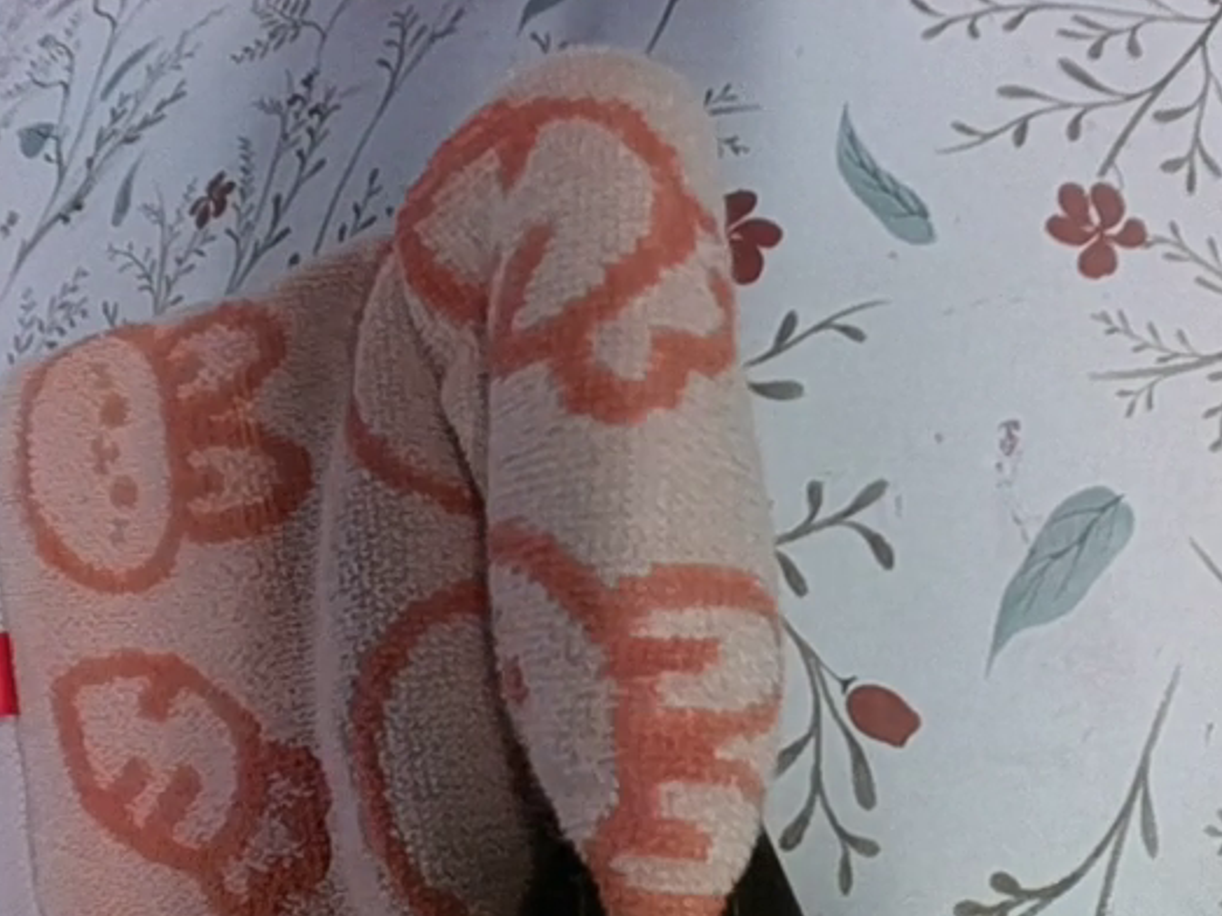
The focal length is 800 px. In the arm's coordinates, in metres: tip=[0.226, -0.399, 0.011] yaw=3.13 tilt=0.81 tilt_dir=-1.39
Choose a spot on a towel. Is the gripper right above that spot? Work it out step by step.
Towel: pixel (372, 564)
Spot straight below the gripper: (662, 837)
Offset right in the image ≈ -0.036 m
Offset up in the image ≈ 0.035 m
Image right, in the arm's axes = (cos(yaw), sin(yaw)) = (cos(3.13), sin(3.13)) = (-1.000, 0.012)
Image up, in the arm's axes = (-sin(yaw), cos(yaw)) = (-0.012, -1.000)
Move = offset right * image right + offset up * image up = -0.036 * (-1.000, 0.012) + 0.035 * (-0.012, -1.000) = (0.036, -0.035) m
New position = tip + move = (0.226, -0.399) + (0.036, -0.035) = (0.262, -0.434) m
Distance to move = sqrt(0.036^2 + (-0.035)^2) = 0.050 m
Lined up (within 0.02 m)? 0.050 >= 0.02, so no
